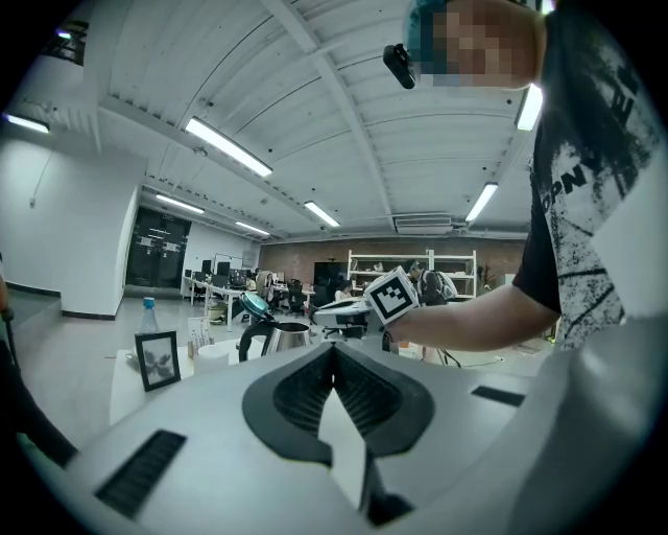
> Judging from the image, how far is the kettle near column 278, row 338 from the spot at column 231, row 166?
2.88 m
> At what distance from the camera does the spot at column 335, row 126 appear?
1.53 m
